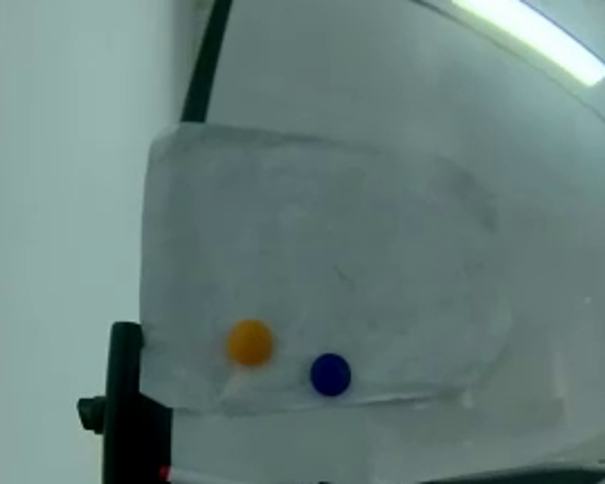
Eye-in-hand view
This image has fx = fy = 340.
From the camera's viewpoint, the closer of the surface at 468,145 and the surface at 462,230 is the surface at 462,230.
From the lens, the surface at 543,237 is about 36 cm away.
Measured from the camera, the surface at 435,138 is 36 cm away.
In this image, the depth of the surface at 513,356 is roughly 27 cm.
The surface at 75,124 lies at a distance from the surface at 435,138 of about 76 cm.
